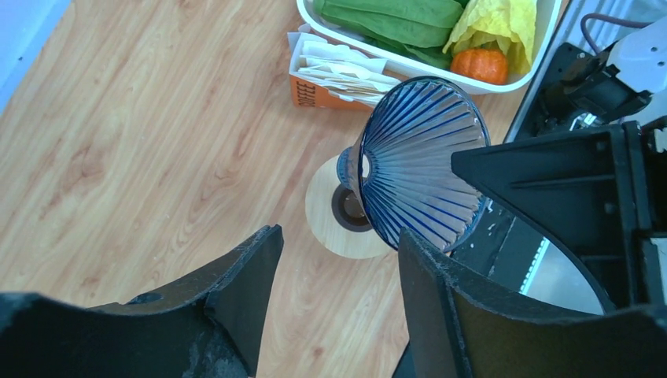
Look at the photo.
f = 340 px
Q: In this picture, how far from the camera is the spot at pixel (156, 174)?
A: About 51.2 cm from the camera.
Q: How far from the camera would you say the spot at pixel (237, 157) is?
A: Depth: 52.0 cm.
Q: Now find how far the spot at pixel (156, 174) is from the spot at pixel (237, 157).
A: I'd say 12.5 cm.
Q: How distant is the spot at pixel (430, 312) from the spot at pixel (167, 305)?
A: Somewhere around 6.6 cm.
